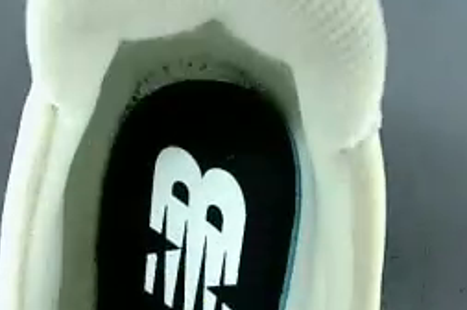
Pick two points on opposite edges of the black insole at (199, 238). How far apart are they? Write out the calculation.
Physical size ≈ 6.1 cm
Edge pixels: (98, 234), (290, 242)
Size in the image = √((290 − 98)² + (242 − 234)²) = 192 px
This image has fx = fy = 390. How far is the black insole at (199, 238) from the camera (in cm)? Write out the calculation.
Distance from the camera = focal length × physical size / size in the image = 390 × 6.1 / 192 = 12.4 cm
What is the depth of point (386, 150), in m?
0.153
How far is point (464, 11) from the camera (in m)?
0.149
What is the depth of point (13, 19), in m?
0.137
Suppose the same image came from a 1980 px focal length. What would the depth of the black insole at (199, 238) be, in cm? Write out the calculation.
Distance from the camera = focal length × physical size / size in the image = 1980 × 6.1 / 192 = 62.9 cm
